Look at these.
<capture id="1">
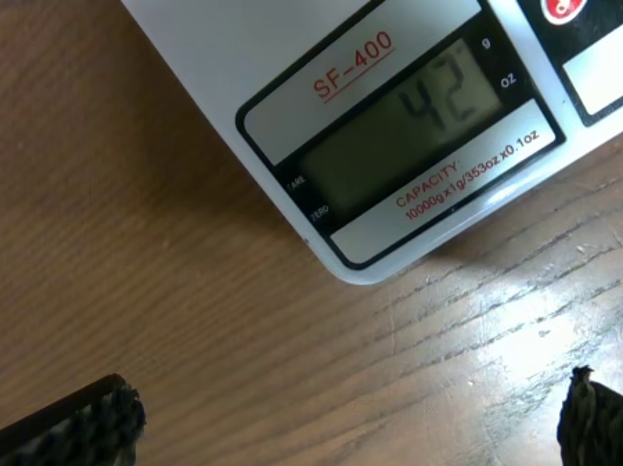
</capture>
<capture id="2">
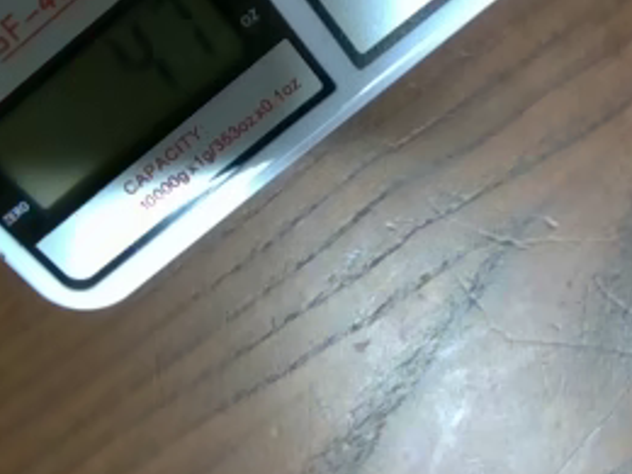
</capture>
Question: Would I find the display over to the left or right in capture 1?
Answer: Right.

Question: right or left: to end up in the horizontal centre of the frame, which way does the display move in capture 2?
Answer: Right.

